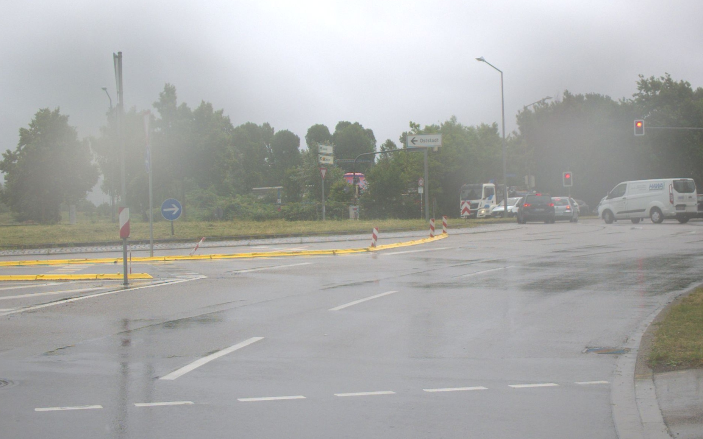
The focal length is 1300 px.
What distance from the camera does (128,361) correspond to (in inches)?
824

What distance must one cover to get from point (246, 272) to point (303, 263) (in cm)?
239

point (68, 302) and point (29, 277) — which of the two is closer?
point (68, 302)

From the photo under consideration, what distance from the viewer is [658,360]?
37.5 feet

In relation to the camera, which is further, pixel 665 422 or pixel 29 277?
pixel 29 277

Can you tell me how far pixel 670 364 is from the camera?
11.0 metres

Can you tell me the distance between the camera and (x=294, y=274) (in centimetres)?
2335

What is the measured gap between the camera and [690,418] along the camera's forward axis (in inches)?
346

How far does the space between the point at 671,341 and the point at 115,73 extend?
11555 mm

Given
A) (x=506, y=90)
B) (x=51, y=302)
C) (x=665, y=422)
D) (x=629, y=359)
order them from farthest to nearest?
(x=506, y=90), (x=51, y=302), (x=629, y=359), (x=665, y=422)

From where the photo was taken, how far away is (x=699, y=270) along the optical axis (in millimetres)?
8544

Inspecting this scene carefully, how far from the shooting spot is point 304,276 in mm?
22534

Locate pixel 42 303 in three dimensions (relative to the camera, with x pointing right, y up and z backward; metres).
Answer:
(-4.16, -1.12, -17.46)

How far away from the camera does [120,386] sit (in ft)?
67.9

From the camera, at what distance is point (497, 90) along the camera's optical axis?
4523 centimetres

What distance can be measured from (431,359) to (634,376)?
1376 inches

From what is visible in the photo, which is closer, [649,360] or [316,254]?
[649,360]

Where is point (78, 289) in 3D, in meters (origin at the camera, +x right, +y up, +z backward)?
(-4.35, -1.11, -20.71)

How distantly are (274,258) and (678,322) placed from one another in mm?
15143

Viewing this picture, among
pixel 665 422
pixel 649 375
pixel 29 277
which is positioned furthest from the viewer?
pixel 29 277

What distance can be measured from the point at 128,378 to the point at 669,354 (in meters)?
11.4

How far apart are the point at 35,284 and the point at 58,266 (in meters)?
4.91

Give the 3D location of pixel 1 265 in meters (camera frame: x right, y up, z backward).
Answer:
(-7.07, -0.92, -26.17)
